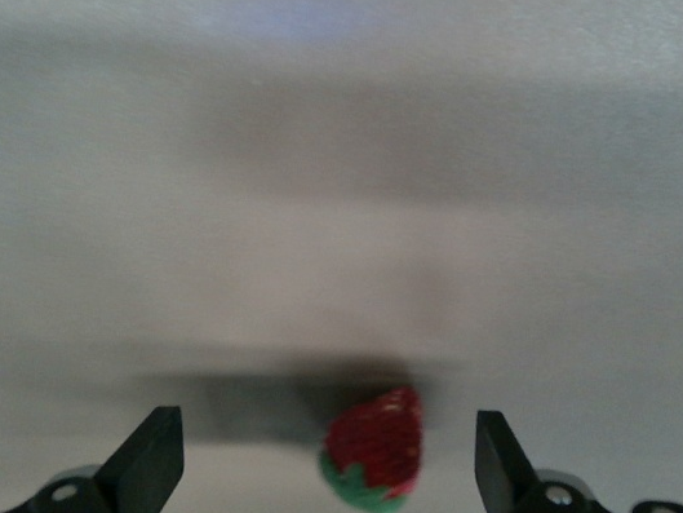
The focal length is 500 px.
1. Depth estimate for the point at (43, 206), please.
13.6 cm
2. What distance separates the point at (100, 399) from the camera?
16.0 cm
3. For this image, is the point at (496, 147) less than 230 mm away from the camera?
yes
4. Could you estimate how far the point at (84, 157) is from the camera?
13.1 cm
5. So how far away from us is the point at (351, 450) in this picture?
14.4 cm
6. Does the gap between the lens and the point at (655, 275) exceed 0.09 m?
yes
